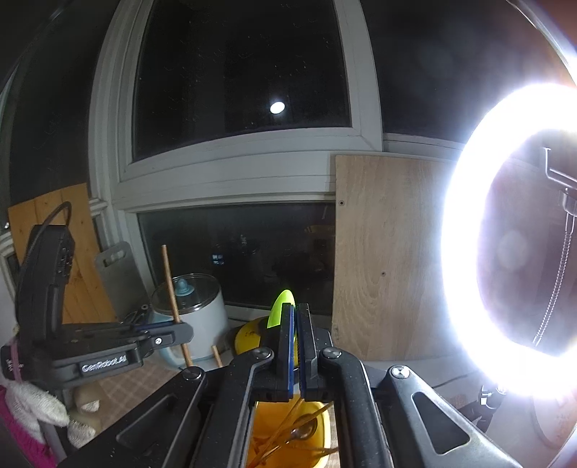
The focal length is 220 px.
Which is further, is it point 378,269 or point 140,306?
point 140,306

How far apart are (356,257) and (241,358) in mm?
334

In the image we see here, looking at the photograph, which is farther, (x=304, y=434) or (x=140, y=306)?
(x=140, y=306)

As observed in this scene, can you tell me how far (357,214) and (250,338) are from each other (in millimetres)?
294

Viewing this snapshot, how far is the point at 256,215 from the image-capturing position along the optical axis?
50.5 centimetres

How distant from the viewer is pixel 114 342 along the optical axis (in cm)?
10.4

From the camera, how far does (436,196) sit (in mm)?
318

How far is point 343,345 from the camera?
427 millimetres

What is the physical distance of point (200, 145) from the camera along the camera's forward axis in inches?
16.28

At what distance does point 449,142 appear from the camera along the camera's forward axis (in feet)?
1.105

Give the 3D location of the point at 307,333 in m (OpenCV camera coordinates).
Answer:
(0.007, 0.037, 0.094)

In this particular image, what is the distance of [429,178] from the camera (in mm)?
314

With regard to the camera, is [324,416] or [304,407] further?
[304,407]

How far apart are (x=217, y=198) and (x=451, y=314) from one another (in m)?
0.560

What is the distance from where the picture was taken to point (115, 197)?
50.3 centimetres

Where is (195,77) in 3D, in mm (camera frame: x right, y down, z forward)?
(-228, -416, 377)

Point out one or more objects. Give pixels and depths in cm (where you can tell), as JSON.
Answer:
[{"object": "bowl", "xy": [321, 418], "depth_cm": 19.6}, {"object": "lime-green plastic spoon", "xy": [276, 311]}]

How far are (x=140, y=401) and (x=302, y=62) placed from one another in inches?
30.43
